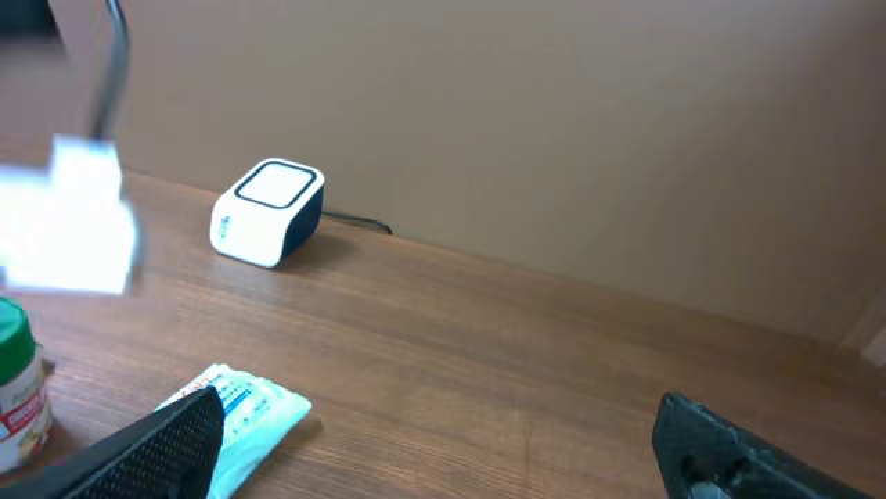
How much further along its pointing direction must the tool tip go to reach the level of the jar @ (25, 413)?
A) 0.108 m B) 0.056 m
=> A)
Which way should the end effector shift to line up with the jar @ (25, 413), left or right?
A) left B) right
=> A)
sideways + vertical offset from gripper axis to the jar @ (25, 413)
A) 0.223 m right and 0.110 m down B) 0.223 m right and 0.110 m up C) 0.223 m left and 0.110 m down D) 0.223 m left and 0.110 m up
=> C)
